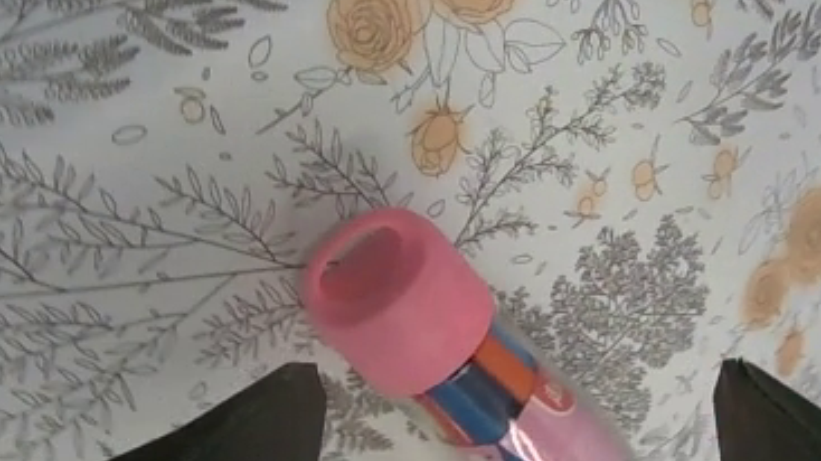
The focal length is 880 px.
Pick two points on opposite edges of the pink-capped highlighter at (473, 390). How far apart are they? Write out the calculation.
True span: about 3.5 cm
Opposite edges: (434, 429), (523, 341)
Span in pixels = sqrt((523 - 434)^2 + (429 - 341)^2) = 125 px
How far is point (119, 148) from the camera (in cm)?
20.8
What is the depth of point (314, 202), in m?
0.243
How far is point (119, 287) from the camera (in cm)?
21.3
